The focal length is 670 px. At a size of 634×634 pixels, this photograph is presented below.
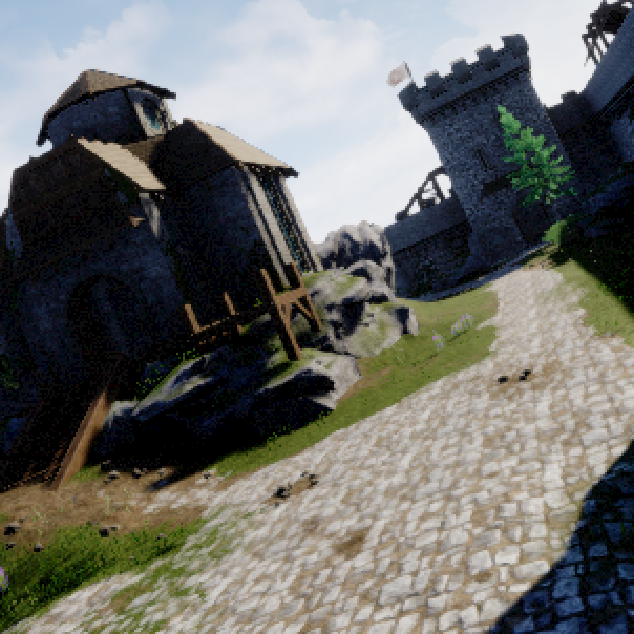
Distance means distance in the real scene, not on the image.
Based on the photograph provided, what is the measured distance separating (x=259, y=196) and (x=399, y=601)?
2274cm

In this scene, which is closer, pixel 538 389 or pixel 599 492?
pixel 599 492

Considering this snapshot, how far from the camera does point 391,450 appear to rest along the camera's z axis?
47.8 feet

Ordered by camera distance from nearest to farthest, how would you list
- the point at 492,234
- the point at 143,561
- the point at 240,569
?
the point at 240,569 → the point at 143,561 → the point at 492,234

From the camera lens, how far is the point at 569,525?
8390mm

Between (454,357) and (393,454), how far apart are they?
7.48 meters

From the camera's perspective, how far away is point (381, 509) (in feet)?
38.1

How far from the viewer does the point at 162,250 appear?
26.5 m

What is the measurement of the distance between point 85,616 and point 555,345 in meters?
11.3

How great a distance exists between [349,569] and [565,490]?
311cm

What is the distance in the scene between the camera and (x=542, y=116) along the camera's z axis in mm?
53614

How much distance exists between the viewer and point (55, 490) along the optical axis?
20.4m

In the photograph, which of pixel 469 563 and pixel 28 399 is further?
pixel 28 399

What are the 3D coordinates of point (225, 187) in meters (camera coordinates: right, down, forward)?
(-3.80, -5.65, 28.56)

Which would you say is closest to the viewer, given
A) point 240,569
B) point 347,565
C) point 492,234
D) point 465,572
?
point 465,572

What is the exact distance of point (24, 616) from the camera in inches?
625

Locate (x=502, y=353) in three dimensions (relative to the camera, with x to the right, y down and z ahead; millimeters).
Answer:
(5117, 884, 18400)

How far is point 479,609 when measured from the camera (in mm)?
7498

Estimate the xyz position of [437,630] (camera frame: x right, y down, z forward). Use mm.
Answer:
(1289, 3099, 7545)

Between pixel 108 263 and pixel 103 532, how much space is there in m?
12.1

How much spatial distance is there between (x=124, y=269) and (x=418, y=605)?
70.2 ft

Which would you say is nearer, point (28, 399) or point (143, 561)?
point (143, 561)

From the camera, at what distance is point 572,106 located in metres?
54.9
